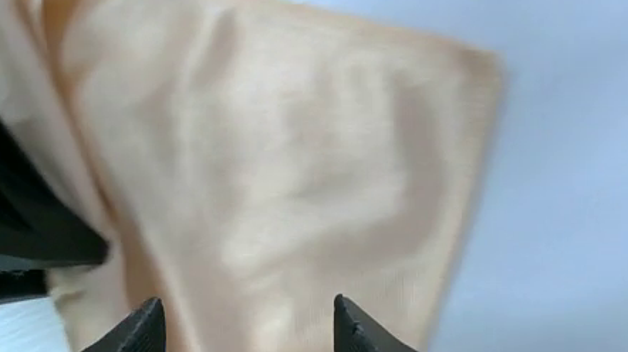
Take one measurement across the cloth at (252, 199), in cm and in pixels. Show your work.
Physical size: about 18.2 cm
Opposite edges: (50, 276), (494, 108)
Size in pixels = sqrt((494 - 50)^2 + (276 - 108)^2) = 475 px
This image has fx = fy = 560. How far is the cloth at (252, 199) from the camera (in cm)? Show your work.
Distance = focal length * physical size / size in pixels = 560 * 18.2 / 475 = 21.5 cm
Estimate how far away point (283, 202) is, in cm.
22.6
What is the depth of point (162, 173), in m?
0.24
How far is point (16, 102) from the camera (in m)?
0.22
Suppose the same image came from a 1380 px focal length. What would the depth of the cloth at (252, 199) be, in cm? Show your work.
Distance = focal length * physical size / size in pixels = 1380 * 18.2 / 475 = 52.9 cm
